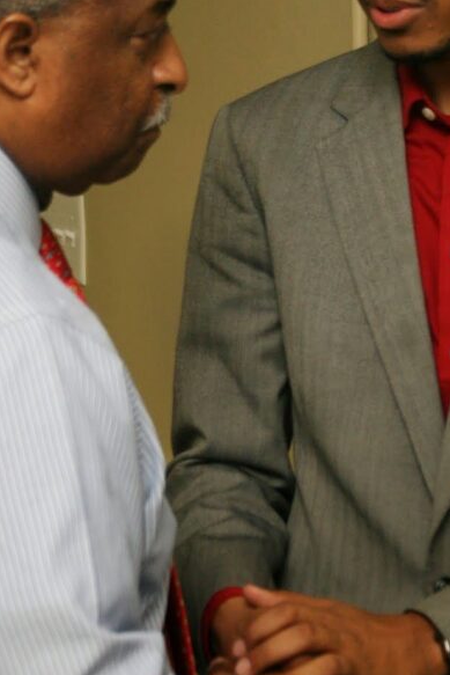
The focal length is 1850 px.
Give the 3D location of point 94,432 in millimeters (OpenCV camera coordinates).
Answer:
(-88, 64, 1246)

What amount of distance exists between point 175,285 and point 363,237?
139cm

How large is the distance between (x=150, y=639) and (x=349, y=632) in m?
0.43

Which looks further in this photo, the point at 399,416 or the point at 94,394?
the point at 399,416

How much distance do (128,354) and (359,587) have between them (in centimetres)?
163

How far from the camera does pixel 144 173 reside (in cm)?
330

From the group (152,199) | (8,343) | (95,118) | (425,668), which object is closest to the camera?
(8,343)

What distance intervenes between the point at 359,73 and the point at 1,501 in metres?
0.92

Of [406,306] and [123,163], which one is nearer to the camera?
[123,163]

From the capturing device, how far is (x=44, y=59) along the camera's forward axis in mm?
1389

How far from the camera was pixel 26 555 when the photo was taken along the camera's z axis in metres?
1.20

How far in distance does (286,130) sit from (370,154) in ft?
0.36

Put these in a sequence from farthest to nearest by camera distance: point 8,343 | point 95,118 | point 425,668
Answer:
point 425,668 → point 95,118 → point 8,343

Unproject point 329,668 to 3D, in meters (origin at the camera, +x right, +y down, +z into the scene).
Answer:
(0.09, 0.28, 1.61)

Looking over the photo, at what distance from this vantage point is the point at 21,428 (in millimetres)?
1202

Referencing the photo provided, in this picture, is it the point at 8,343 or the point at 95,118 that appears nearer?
the point at 8,343

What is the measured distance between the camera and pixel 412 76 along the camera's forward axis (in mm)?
1962

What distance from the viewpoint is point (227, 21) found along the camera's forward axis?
3.02m

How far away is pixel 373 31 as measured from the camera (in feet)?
8.55

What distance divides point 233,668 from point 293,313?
14.8 inches

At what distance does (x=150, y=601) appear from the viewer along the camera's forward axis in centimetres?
144

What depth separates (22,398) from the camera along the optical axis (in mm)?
1206

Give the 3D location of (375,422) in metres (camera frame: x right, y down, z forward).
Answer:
(0.15, 0.08, 1.83)
